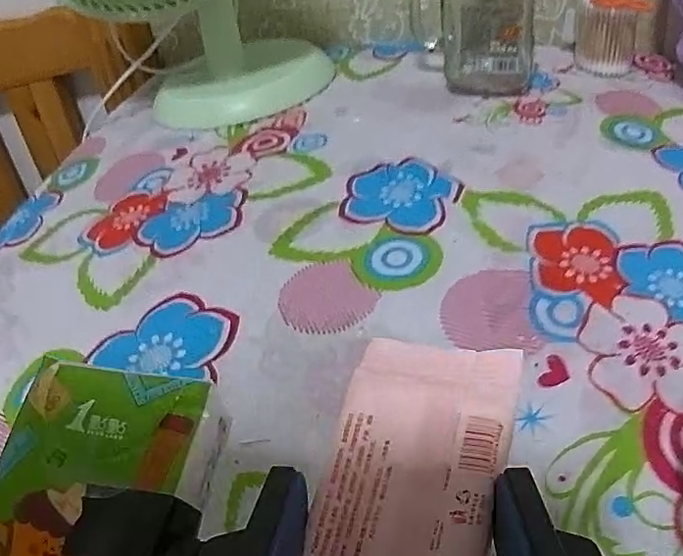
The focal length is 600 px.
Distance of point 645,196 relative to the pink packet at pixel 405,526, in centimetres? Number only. 30.8
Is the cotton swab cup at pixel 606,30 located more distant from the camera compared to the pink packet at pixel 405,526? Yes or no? yes
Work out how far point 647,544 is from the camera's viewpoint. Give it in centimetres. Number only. 18.4
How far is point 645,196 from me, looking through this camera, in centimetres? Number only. 34.2
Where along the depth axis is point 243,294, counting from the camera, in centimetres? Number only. 32.4
